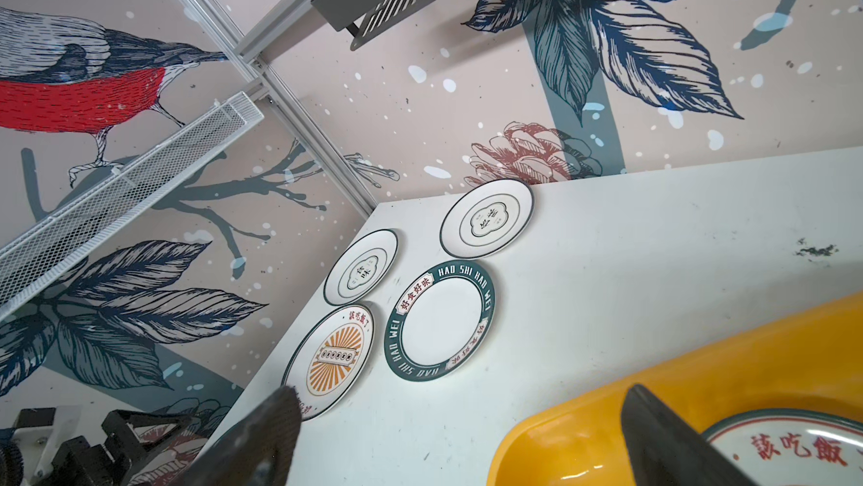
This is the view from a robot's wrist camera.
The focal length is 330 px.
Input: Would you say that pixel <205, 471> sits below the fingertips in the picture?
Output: Yes.
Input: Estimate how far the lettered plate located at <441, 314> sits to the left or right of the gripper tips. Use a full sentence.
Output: The arm's lateral step to align the jaws with the lettered plate located at <441, 314> is 3.1 centimetres to the left.
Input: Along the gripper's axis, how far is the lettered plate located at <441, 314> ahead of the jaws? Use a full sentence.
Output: The gripper's remaining advance to be level with the lettered plate located at <441, 314> is 30.8 centimetres.
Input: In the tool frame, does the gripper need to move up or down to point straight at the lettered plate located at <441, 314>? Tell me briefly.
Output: It's down in the gripper's frame.
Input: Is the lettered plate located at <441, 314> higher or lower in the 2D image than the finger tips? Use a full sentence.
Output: In the 2D image, the lettered plate located at <441, 314> appears higher than the finger tips.
